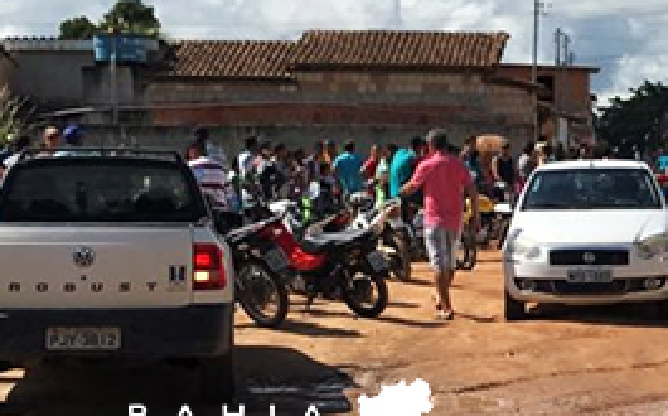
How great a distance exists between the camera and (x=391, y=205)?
16.9m

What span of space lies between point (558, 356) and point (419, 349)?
1174mm

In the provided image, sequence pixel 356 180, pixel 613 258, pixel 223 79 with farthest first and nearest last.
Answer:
1. pixel 223 79
2. pixel 356 180
3. pixel 613 258

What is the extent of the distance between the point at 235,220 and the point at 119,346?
100.0 inches

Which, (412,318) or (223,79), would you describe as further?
(223,79)

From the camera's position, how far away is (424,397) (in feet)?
30.2

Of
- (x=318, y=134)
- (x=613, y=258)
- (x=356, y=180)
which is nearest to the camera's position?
(x=613, y=258)

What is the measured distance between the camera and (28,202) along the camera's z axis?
29.7 ft

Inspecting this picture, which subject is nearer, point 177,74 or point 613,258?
point 613,258

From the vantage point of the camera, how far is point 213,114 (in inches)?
1475

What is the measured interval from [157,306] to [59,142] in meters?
5.90

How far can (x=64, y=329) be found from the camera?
8.34 meters

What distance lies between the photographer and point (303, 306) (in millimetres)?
13967

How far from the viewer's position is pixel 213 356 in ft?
28.1

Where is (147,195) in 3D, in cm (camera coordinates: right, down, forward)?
(-124, -9, 929)

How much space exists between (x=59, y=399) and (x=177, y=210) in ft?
4.77

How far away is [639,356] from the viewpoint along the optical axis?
35.7ft

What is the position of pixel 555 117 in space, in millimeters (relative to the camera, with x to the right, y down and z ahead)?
(8714, -3568, 53478)

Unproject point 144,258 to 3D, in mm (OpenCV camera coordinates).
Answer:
(-1130, 302, 8357)

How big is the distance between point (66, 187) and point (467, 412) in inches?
119

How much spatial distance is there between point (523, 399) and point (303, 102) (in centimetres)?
3216

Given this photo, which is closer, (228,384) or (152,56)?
(228,384)

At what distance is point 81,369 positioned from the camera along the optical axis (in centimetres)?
1016
